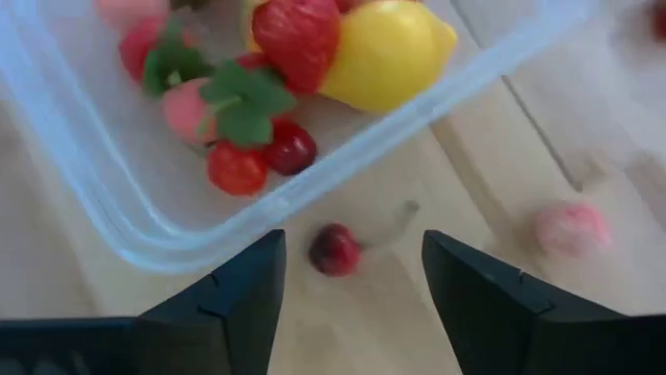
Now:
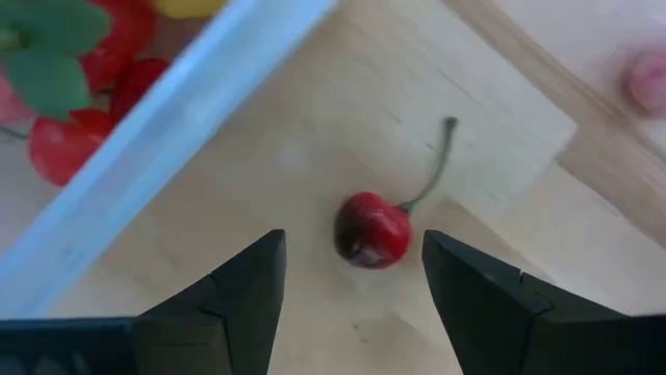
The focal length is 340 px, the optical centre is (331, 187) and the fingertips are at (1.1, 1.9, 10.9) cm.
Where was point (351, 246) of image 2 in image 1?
[318, 258]
